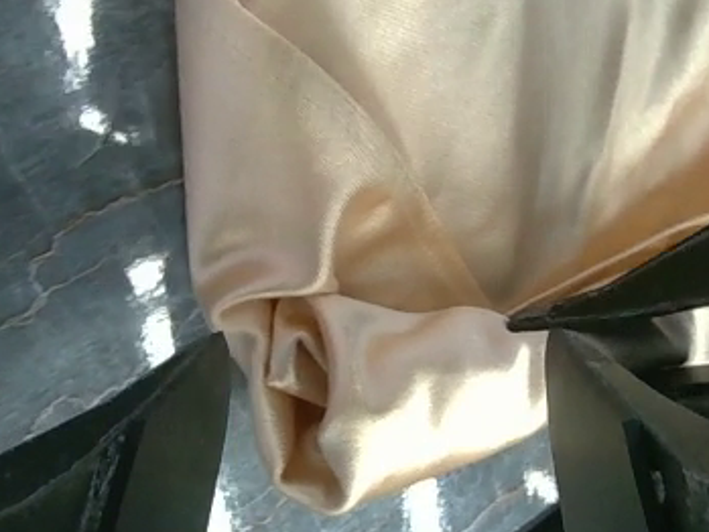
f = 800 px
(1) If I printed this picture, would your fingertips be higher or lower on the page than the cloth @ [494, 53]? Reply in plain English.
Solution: The fingertips are lower in the picture.
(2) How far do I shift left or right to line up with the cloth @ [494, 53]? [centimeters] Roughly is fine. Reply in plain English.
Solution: Measured left/right from the fingertips, the cloth @ [494, 53] sits 3 centimeters right.
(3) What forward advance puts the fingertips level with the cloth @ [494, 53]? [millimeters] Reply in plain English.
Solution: Counting only the direction the gripper points, the cloth @ [494, 53] is ahead of the jaw tips by 93 millimeters.
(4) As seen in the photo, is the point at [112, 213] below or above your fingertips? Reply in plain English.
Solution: The point at [112, 213] appears above the fingertips in the photo.
